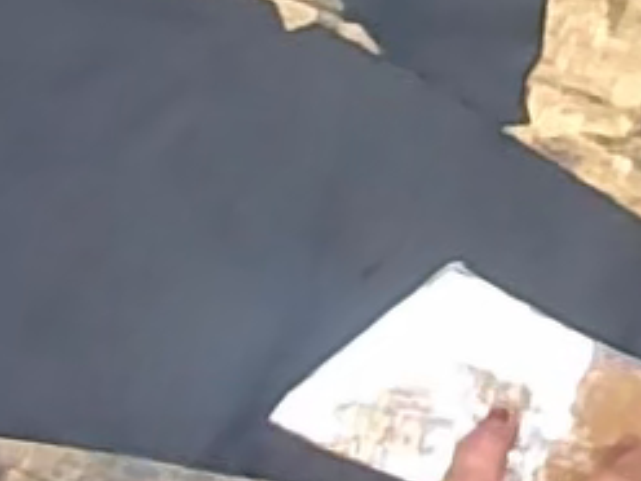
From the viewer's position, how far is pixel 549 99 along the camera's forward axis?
17.30 inches

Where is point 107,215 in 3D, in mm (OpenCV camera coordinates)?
(-64, -7, 440)

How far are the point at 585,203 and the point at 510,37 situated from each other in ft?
0.177

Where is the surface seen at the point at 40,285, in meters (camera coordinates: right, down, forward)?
(-0.084, 0.014, 0.437)

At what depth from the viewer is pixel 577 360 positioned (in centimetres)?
42.6

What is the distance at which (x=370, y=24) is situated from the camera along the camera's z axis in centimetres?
44.1

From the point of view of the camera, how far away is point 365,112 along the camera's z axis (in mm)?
438

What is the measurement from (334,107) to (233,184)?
3.8cm

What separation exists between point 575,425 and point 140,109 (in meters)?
0.158

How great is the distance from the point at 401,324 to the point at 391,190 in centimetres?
4.0

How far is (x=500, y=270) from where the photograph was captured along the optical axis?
43.1 centimetres

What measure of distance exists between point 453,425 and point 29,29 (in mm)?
173

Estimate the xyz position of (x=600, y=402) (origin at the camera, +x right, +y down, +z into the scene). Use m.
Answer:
(0.080, 0.046, 0.425)

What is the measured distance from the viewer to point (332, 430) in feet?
1.390

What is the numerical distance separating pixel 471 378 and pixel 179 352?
85 millimetres

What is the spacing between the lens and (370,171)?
1.426 ft

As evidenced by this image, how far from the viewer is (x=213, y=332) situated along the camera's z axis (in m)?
0.432

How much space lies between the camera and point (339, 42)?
44.1 centimetres
